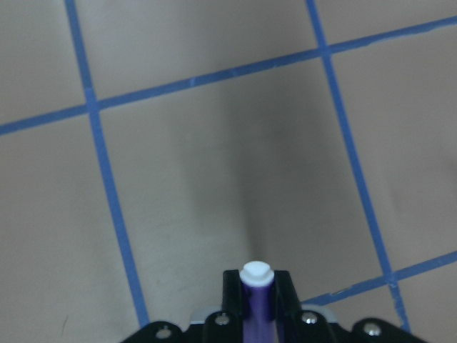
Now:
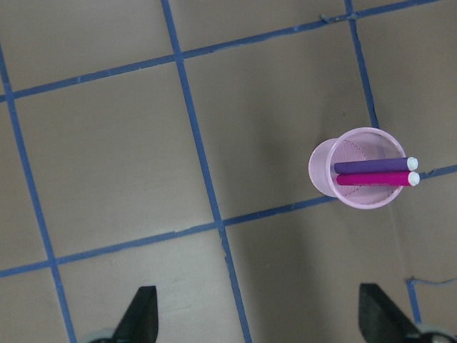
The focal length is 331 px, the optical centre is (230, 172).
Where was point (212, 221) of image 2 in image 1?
[380, 274]
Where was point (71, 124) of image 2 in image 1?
[182, 143]
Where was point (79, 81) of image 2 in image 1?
[193, 84]
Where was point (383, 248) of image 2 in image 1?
out of view
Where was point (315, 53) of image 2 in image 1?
out of view
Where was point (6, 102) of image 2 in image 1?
[87, 114]
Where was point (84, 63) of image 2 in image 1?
[199, 61]
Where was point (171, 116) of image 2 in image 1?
[318, 131]
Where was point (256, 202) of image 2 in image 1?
[437, 245]
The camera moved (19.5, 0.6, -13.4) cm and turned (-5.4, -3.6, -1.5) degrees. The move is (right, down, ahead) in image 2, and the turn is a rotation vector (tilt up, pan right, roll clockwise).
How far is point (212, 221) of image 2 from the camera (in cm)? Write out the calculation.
Match in image 1: (380, 274)
Lens distortion: small
With the camera's turn undone = (380, 274) rotated by (5.4, 3.6, 1.5) degrees = (399, 247)
Shift in x = 399 - 212 = 187 px
Pixels from centre = 399 - 230 = 169 px
Depth = (focal length · move right - pixels from centre · move ahead) / shift = (331 · 19.5 - 169 · (-13.4)) / 187 = (6454.5 - (-2264.6)) / 187 = 8719.1 / 187 = 46.6 cm
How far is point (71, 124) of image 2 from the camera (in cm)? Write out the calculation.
Match in image 1: (182, 143)
Lens distortion: small
With the camera's turn undone = (182, 143) rotated by (5.4, 3.6, 1.5) degrees = (204, 111)
Shift in x = 204 - 71 = 133 px
Pixels from centre = 204 - 230 = -26 px
Depth = (focal length · move right - pixels from centre · move ahead) / shift = (331 · 19.5 - (-26) · (-13.4)) / 133 = (6454.5 - 348.4) / 133 = 6106.1 / 133 = 45.9 cm
